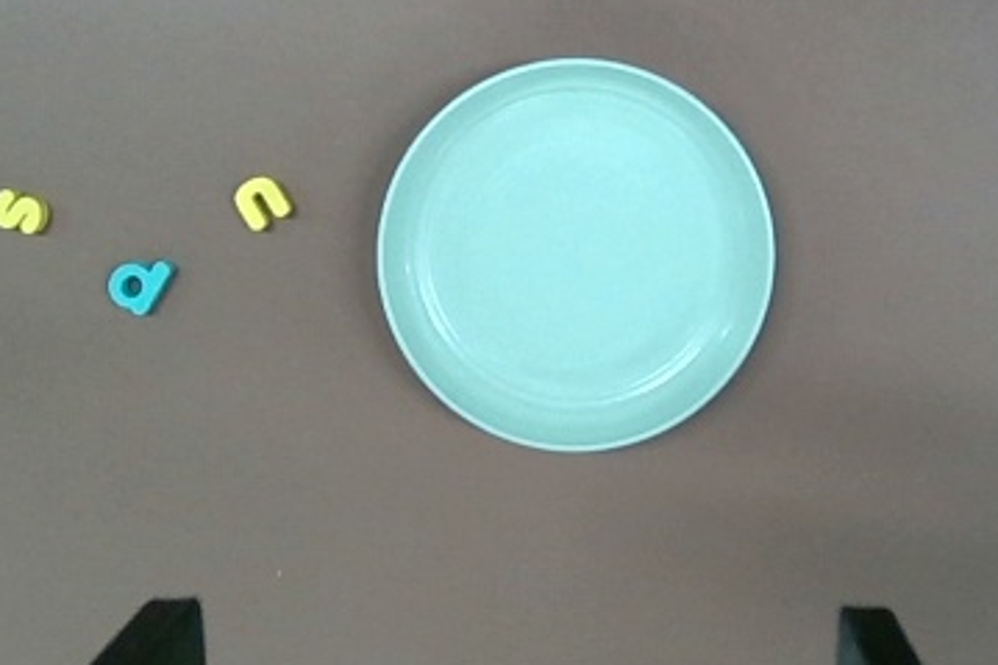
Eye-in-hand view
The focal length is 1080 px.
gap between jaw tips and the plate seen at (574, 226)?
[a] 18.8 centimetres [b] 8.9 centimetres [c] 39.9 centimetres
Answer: [c] 39.9 centimetres
